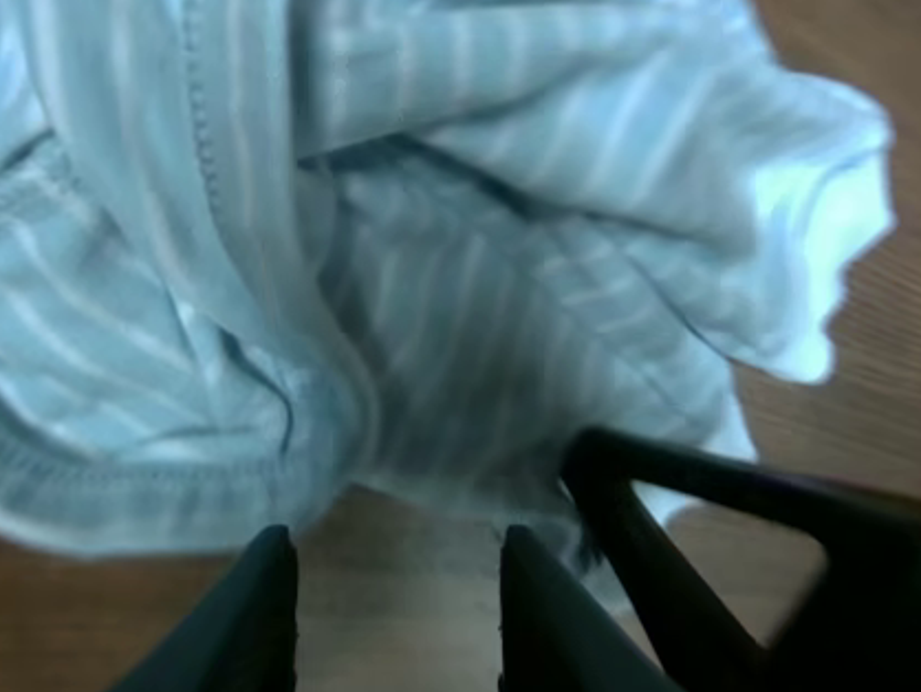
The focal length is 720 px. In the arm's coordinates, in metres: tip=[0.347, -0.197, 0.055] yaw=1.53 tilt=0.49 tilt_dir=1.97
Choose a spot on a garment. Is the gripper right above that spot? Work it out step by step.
Garment: pixel (234, 208)
Going straight down, the gripper lands at: (286, 419)
Error right in the picture ≈ -0.012 m
Error up in the picture ≈ 0.044 m
Picture right, in the arm's axes = (cos(yaw), sin(yaw)) = (cos(1.53), sin(1.53)) = (0.041, 0.999)
Picture up, in the arm's axes = (-sin(yaw), cos(yaw)) = (-0.999, 0.041)
Move = error right · picture right + error up · picture up = -0.012 · (0.041, 0.999) + 0.044 · (-0.999, 0.041) = (-0.044, -0.010) m
New position = tip + move = (0.347, -0.197) + (-0.044, -0.010) = (0.303, -0.207) m
Length of the move = √((-0.044)² + (-0.010)²) = 0.045 m
Lined up (within 0.02 m)? 0.045 ≥ 0.02, so no
